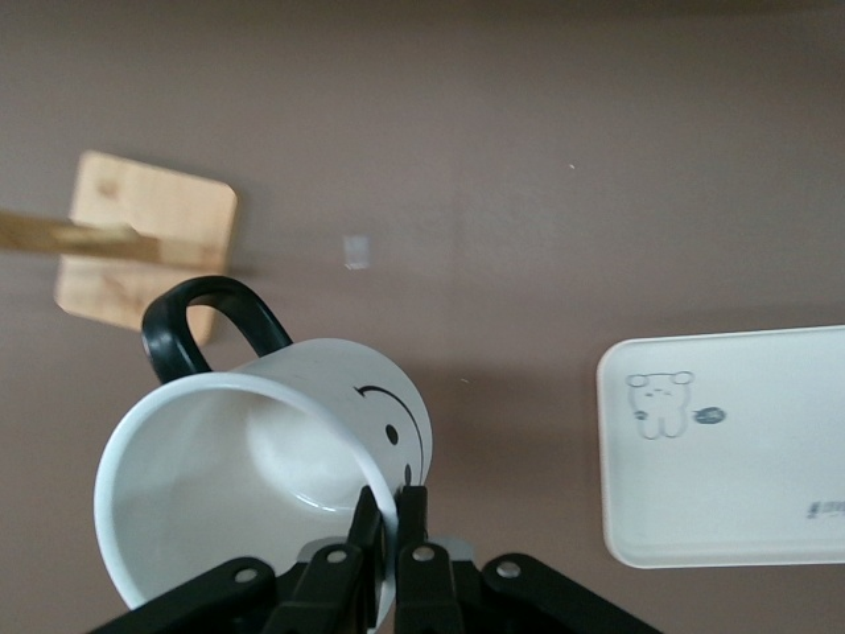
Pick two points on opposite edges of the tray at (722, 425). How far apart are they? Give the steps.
Real span ≈ 21.7 cm
Opposite edges: (720, 335), (726, 564)
Span in pixels = sqrt((726 - 720)^2 + (564 - 335)^2) = 229 px
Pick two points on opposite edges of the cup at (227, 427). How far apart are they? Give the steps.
Real span ≈ 11.8 cm
Opposite edges: (102, 458), (411, 383)
Span in pixels = sqrt((411 - 102)^2 + (458 - 383)^2) = 318 px
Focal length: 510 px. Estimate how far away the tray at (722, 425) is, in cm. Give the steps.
Distance = focal length * real span / span in pixels = 510 * 21.7 / 229 = 48.3 cm
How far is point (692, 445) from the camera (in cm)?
47.7
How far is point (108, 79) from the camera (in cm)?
50.2
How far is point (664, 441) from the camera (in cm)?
47.9
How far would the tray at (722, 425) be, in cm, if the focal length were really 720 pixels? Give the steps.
Distance = focal length * real span / span in pixels = 720 * 21.7 / 229 = 68.2 cm
